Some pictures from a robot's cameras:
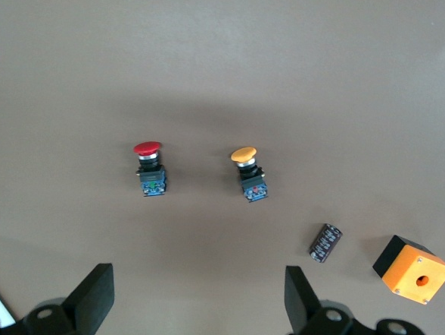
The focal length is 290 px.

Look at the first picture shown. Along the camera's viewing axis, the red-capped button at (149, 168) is 44 cm out.
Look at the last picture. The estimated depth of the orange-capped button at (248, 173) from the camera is 44 cm.
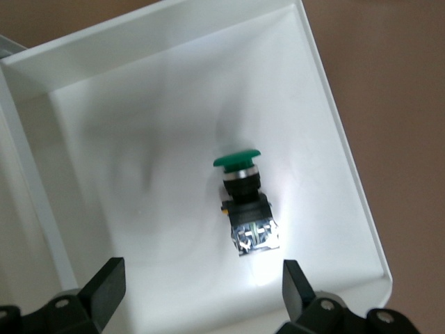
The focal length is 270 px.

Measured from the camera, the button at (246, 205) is 21 cm away.
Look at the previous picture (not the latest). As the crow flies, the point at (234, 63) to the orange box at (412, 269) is 43 cm.
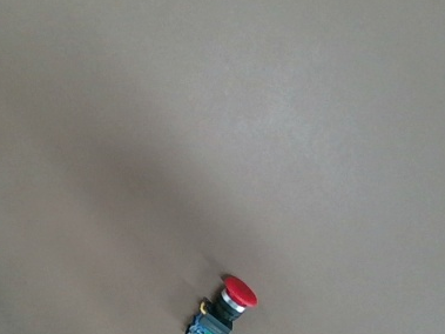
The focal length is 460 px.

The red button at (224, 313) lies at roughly 44 cm from the camera.
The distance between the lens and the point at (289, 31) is 44 cm.
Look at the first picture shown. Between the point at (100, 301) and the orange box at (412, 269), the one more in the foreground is the point at (100, 301).
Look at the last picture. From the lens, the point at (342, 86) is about 45 cm away.
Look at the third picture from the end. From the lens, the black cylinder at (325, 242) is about 49 cm away.
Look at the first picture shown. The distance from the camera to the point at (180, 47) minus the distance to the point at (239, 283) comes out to -13 cm.
